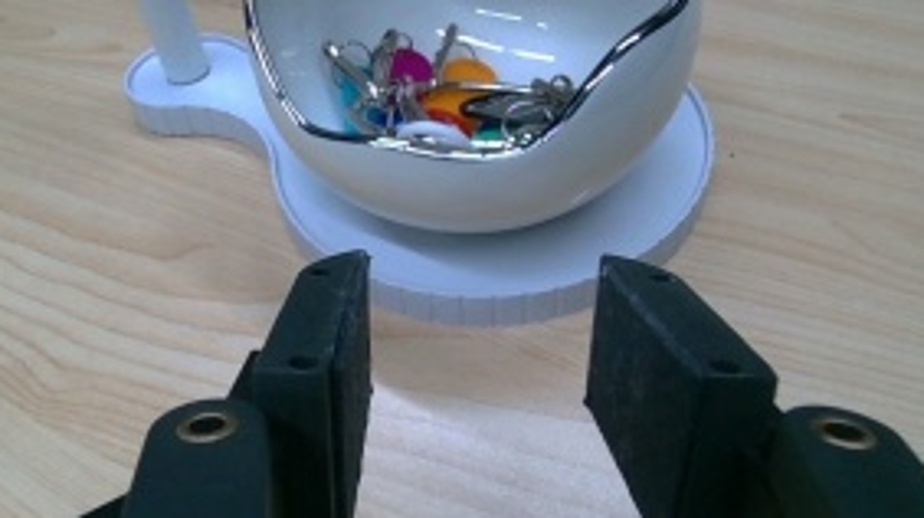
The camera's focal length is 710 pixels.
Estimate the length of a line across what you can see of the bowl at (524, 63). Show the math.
True size ~ 12.0 cm
Opposite edges: (257, 63), (689, 63)
Size in pixels = 689 - 257 = 432 px
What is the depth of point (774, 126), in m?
0.284
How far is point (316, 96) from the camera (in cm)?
23.5
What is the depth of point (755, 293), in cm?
23.3
